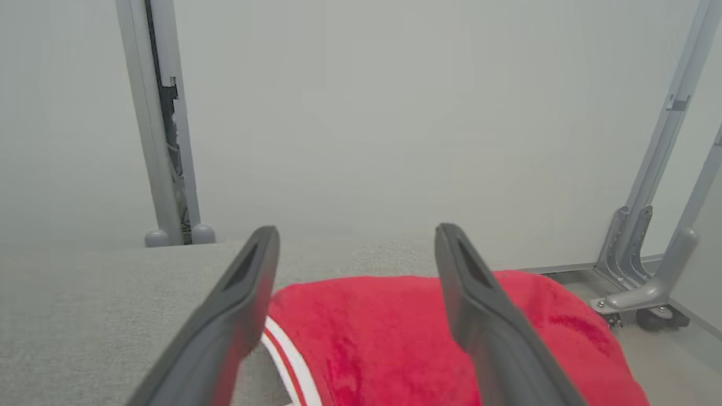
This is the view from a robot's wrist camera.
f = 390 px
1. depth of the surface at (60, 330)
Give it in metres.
Its depth is about 0.278 metres.
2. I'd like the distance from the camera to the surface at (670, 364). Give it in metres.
Depth: 0.769 metres.
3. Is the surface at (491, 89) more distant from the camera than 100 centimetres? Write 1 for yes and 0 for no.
0
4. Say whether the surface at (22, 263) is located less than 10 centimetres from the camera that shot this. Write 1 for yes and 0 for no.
0
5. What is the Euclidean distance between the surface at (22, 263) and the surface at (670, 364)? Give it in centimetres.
Just about 105.8 centimetres.
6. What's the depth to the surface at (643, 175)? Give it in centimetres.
It's 87.2 centimetres away.
